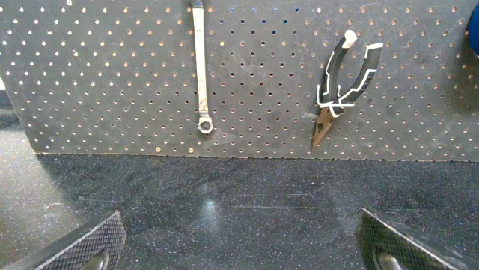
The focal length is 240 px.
Is the wrench near (200, 67) beyond where the jaws end up after a 500 mm advance along their pointing direction? no
What distance is the pliers near (330, 81) from the robot's fingertips? That's about 278 mm.
Relative to my gripper, is the wrench near (200, 67) on the left or the right? Hmm, left.
In the picture from the camera on the wrist, what's the up/down difference between the wrench near (200, 67) and the gripper's direction line? Around 12 mm up, I think.
